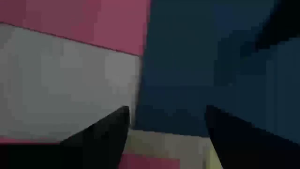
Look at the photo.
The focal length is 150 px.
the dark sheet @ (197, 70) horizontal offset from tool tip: 3.3 centimeters to the right
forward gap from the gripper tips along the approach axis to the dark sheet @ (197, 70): 4.3 centimeters
